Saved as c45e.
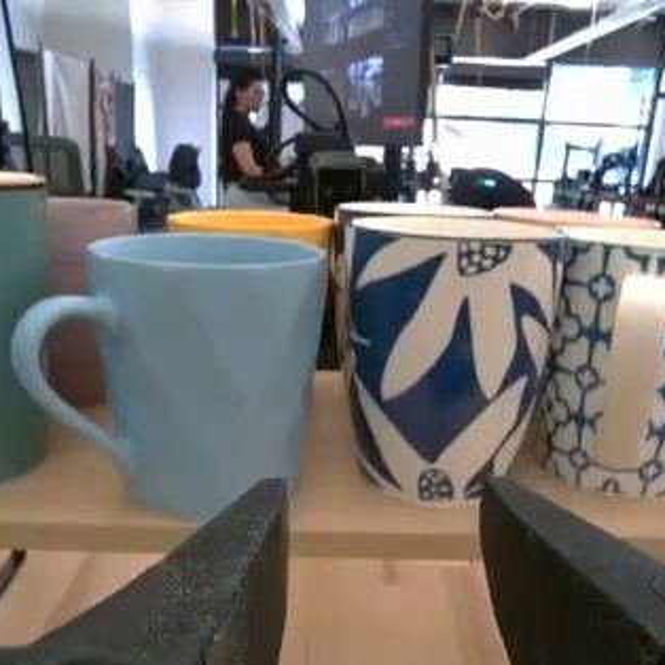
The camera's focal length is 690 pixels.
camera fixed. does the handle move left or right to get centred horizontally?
Left
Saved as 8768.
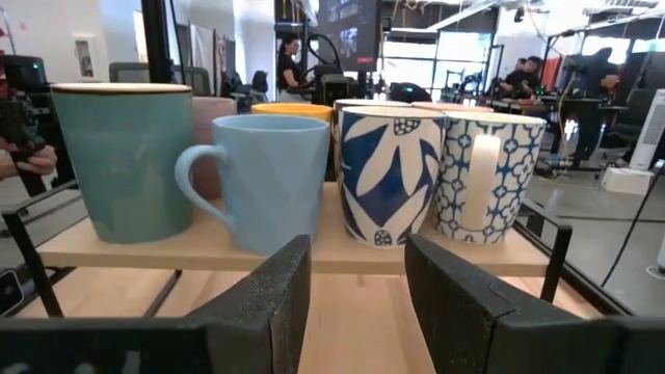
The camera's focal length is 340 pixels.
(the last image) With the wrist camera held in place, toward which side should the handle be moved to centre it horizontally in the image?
Left
